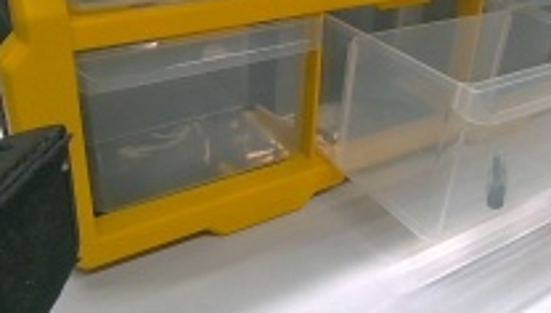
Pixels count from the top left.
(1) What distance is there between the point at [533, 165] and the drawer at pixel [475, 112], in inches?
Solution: I get 3.3 in.
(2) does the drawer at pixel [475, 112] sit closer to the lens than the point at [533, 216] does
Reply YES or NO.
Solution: YES.
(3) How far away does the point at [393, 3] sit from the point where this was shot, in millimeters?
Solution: 301 mm.
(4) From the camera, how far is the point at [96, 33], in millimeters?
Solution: It's roughly 216 mm from the lens.
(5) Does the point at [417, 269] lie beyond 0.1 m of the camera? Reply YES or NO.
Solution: YES.
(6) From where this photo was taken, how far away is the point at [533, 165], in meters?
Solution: 0.279 m from the camera.
